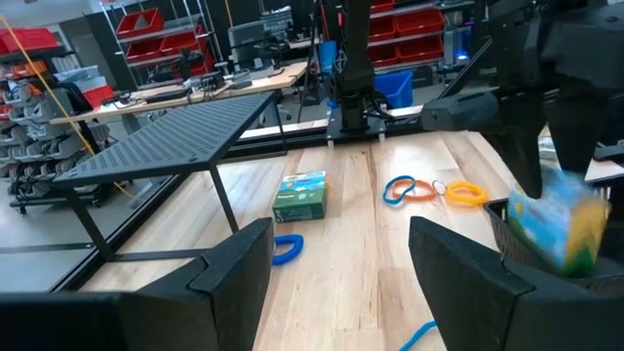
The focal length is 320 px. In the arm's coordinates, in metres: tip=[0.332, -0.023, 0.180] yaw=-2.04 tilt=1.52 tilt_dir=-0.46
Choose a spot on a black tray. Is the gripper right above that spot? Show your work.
Black tray: pixel (605, 282)
Going straight down, the gripper lands: below the image
Error right in the image ≈ 0.189 m
Error up in the image ≈ 0.097 m
Image right, in the arm's axes = (cos(yaw), sin(yaw)) = (cos(-2.04), sin(-2.04)) = (-0.452, -0.892)
Image up, in the arm's axes = (-sin(yaw), cos(yaw)) = (0.892, -0.452)
Move = error right × image right + error up × image up = 0.189 × (-0.452, -0.892) + 0.097 × (0.892, -0.452) = (0.001, -0.212) m
Goal = tip + move = (0.332, -0.023) + (0.001, -0.212) = (0.333, -0.235) m
Length of the move = √(0.001² + (-0.212)²) = 0.212 m
Lined up (within 0.02 m)? 0.212 ≥ 0.02, so no
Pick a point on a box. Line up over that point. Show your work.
Box: pixel (299, 198)
Going straight down, the gripper lands: below the image
Error right in the image ≈ -0.058 m
Error up in the image ≈ 0.314 m
Image right, in the arm's axes = (cos(yaw), sin(yaw)) = (cos(-2.04), sin(-2.04)) = (-0.452, -0.892)
Image up, in the arm's axes = (-sin(yaw), cos(yaw)) = (0.892, -0.452)
Move = error right × image right + error up × image up = -0.058 × (-0.452, -0.892) + 0.314 × (0.892, -0.452) = (0.306, -0.090) m
Goal = tip + move = (0.332, -0.023) + (0.306, -0.090) = (0.638, -0.113) m
Length of the move = √(0.306² + (-0.090)²) = 0.319 m
Lined up before the move (within 0.02 m)? 0.319 ≥ 0.02, so no
